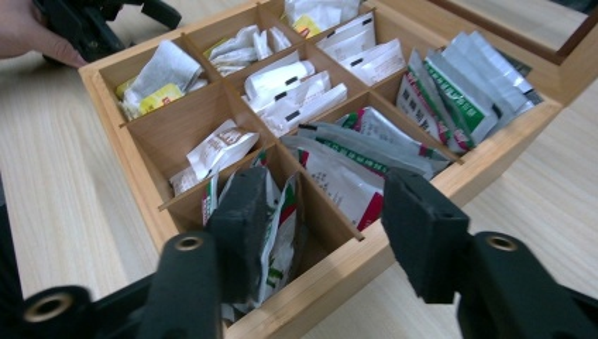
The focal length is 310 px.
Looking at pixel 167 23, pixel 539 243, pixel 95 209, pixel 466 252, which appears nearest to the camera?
pixel 466 252

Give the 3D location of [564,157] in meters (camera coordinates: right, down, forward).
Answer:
(0.215, -0.009, 0.246)

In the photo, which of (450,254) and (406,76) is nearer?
(450,254)

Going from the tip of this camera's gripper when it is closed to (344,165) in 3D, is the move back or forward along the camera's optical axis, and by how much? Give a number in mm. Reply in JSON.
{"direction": "forward", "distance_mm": 54}

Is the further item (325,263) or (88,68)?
(88,68)

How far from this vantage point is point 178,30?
0.244 metres

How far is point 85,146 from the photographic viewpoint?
27.6cm

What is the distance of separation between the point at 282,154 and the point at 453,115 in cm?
9.6

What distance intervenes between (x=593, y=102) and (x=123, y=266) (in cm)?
41.6

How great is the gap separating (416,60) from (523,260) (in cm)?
15.1

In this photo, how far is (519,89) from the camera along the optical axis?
0.163 m

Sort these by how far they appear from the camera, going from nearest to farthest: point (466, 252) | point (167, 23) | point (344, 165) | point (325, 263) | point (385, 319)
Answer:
point (466, 252), point (325, 263), point (344, 165), point (385, 319), point (167, 23)

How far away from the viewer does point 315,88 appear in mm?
216

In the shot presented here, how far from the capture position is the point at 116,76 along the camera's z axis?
0.231 meters

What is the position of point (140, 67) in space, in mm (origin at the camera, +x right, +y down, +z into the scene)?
(-123, -79, 237)

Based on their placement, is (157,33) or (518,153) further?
(157,33)

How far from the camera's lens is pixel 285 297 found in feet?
0.415

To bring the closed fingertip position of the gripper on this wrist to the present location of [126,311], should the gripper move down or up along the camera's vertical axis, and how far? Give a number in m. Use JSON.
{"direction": "down", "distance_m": 0.023}

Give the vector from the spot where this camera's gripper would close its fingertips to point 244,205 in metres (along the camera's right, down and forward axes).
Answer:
(-0.022, 0.002, -0.036)

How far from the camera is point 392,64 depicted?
0.239 m

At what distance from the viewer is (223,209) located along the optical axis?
7.5cm

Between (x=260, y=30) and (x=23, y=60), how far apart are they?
0.300 m

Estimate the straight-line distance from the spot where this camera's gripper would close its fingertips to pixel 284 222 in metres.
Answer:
0.053

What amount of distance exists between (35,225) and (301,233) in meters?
0.206

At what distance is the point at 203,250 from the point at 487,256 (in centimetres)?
5.9

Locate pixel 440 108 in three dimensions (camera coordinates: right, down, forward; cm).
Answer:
(7.8, -3.4, 16.8)

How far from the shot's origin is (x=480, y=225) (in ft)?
0.712
